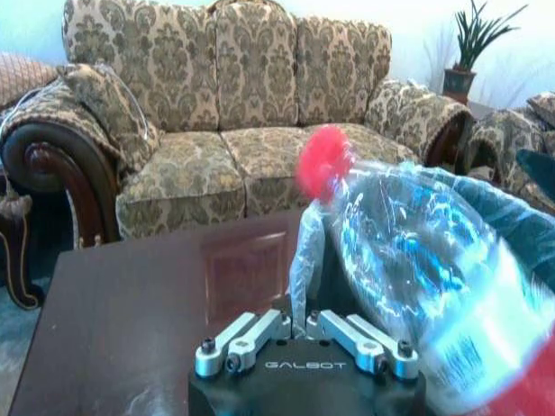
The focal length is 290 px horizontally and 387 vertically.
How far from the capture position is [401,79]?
8.444ft

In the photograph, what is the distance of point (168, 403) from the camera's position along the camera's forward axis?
18.28 inches

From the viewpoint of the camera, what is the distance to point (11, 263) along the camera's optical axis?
46.15 inches

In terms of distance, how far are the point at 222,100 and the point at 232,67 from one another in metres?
0.156

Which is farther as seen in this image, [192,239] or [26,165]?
[26,165]

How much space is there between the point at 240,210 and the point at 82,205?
0.607m

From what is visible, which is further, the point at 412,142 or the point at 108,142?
the point at 412,142

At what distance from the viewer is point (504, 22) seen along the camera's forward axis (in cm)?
277.1

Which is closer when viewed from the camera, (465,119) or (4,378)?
(4,378)

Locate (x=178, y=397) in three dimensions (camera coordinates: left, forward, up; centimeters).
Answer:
(16.1, 47.1, -23.1)

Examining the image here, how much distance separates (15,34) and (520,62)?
3974 mm

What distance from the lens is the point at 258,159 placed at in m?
1.401

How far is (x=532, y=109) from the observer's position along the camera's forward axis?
62.50 inches

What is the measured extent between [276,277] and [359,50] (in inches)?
65.10

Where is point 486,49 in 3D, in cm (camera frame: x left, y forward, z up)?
(-206.6, 283.2, 117.1)

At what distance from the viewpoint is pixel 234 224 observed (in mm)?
891

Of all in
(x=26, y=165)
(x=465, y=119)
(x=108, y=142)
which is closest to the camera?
(x=26, y=165)

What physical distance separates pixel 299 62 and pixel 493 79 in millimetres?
2422

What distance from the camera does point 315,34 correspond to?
72.75 inches

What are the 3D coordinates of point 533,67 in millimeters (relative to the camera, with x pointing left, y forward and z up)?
(-2431, 2716, 996)

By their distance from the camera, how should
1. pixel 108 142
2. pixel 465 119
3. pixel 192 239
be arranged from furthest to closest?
pixel 465 119 > pixel 108 142 > pixel 192 239

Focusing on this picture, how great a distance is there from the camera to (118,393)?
1.551 feet

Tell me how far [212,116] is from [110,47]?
1.814 feet
